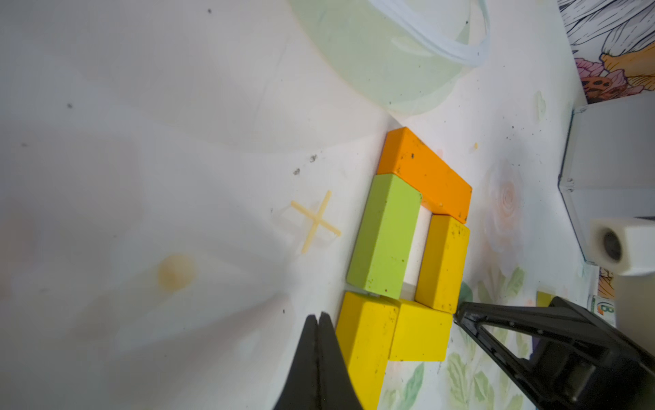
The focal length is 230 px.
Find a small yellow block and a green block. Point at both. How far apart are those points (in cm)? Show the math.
Small yellow block: pixel (421, 335), depth ≈ 14.1 cm
Green block: pixel (380, 254), depth ≈ 12.1 cm
Difference in the image plane ≈ 5.9 cm
Depth difference = 14.1 - 12.1 = 2.0 cm
Distance = sqrt(difference in the image plane^2 + depth difference^2) = sqrt(5.9^2 + 2.0^2) = 6.2 cm
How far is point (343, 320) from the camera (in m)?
0.121
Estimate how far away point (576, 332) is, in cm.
15.7
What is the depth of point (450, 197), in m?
0.159
